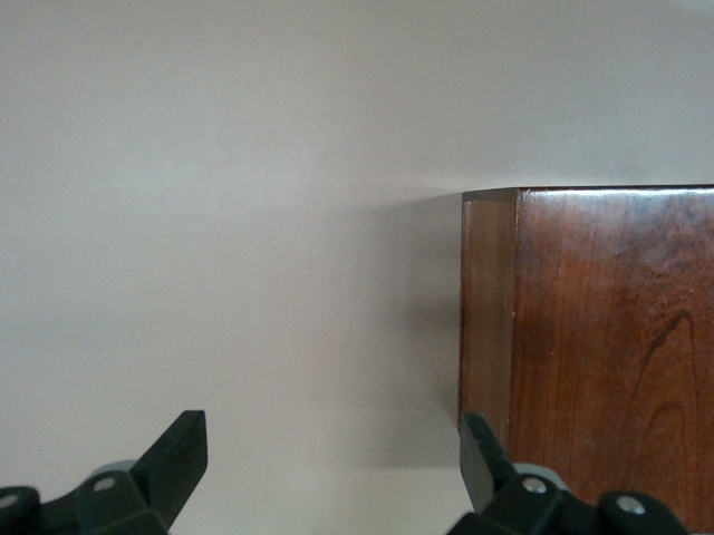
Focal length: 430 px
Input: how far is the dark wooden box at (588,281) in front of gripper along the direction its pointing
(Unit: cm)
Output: 23 cm.
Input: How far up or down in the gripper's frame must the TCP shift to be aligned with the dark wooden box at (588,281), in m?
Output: 0.03 m up.
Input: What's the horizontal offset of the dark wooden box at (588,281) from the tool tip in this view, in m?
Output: 0.22 m to the right.
